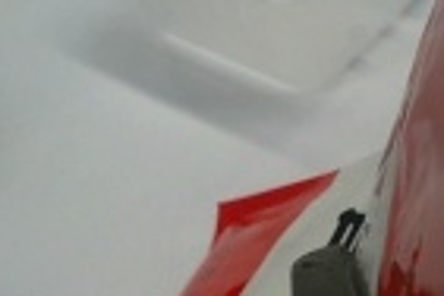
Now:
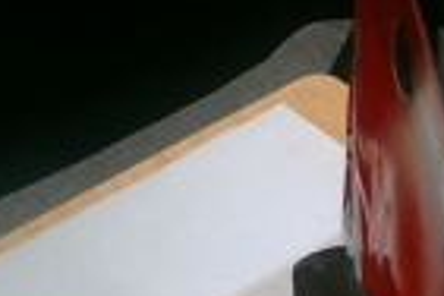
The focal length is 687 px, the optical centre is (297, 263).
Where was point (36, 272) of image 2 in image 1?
out of view
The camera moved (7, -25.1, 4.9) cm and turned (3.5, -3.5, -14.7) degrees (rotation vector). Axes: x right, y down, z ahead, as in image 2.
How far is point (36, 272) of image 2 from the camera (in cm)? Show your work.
Match in image 1: out of view, so can't triangulate
Estimated depth ≈ 46.0 cm
